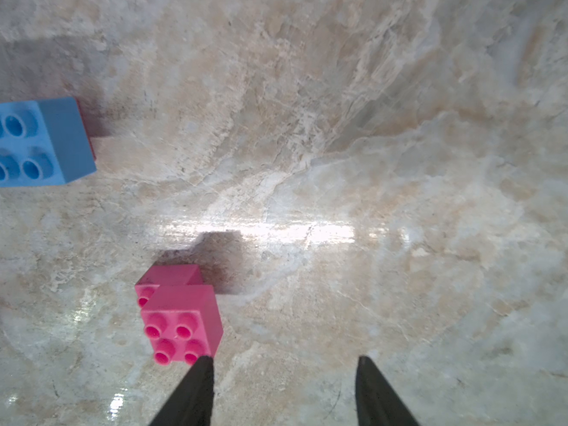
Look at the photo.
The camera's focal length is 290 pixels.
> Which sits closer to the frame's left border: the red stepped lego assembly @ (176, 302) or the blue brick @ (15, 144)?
the blue brick
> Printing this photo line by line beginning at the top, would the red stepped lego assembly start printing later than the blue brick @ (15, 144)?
yes
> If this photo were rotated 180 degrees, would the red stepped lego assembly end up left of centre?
no
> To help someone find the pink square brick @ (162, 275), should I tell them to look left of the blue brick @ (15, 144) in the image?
no
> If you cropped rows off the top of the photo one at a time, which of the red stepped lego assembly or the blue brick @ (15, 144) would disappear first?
the blue brick
